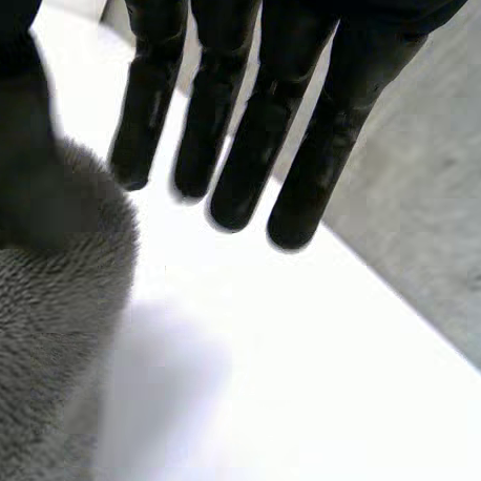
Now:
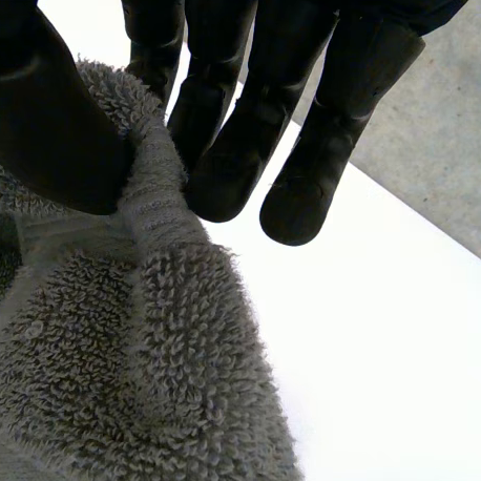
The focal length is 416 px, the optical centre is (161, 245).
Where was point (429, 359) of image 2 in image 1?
out of view
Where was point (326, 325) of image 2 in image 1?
out of view
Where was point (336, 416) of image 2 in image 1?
out of view
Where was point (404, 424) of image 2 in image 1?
out of view
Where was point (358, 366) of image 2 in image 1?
out of view
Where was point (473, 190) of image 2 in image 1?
out of view
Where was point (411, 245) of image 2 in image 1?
out of view
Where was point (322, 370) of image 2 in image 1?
out of view
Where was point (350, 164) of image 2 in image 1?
out of view
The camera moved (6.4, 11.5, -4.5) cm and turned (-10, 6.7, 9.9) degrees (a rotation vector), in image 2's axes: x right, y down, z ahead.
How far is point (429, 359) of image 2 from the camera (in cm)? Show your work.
Same point in image 1: out of view, so can't triangulate
Depth ≈ 33.6 cm
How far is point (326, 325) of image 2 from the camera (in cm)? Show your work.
Same point in image 1: out of view, so can't triangulate
Depth ≈ 33.4 cm
